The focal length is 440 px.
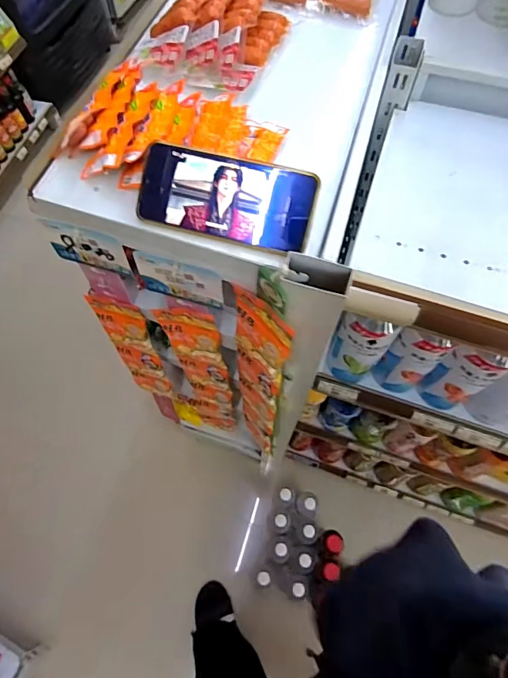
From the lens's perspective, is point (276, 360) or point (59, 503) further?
point (59, 503)

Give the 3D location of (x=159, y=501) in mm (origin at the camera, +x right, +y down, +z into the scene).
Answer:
(-303, 507, 1457)

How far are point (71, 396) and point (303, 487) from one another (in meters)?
1.456

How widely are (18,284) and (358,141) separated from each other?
1.929 meters

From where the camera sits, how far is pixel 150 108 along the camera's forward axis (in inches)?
16.83

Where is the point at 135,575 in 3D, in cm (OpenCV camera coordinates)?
(-36.2, 70.1, 140.3)

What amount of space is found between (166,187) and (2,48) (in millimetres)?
1860

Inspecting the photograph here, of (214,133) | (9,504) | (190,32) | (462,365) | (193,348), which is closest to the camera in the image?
(214,133)

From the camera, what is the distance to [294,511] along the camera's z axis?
1312mm

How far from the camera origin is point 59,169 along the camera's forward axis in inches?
17.00

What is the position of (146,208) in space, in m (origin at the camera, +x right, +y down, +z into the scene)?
(-0.103, -0.126, 0.406)

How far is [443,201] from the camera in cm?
47.9

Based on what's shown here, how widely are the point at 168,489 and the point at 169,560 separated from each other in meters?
0.201

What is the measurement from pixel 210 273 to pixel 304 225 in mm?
114

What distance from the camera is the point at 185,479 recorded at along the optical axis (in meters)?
1.475

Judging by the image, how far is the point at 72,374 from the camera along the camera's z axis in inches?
90.15

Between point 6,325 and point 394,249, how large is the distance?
1995mm

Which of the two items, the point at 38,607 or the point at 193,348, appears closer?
the point at 193,348

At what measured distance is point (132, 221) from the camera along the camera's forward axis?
1.360ft

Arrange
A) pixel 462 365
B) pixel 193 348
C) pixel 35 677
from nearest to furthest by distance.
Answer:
pixel 462 365 < pixel 193 348 < pixel 35 677

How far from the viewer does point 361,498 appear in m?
1.352

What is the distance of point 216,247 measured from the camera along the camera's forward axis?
0.410 meters

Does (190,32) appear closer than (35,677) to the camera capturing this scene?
Yes
